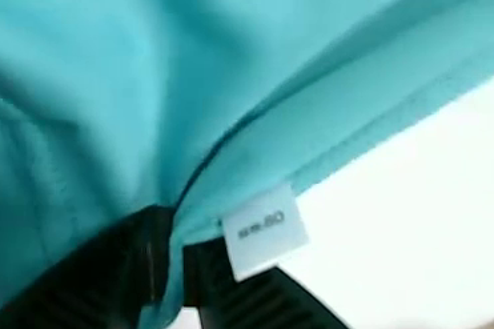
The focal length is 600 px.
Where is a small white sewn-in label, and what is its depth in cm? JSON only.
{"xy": [258, 228], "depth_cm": 11.5}
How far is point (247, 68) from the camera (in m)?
0.125
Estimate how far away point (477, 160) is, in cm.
16.8
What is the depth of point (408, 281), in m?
0.189
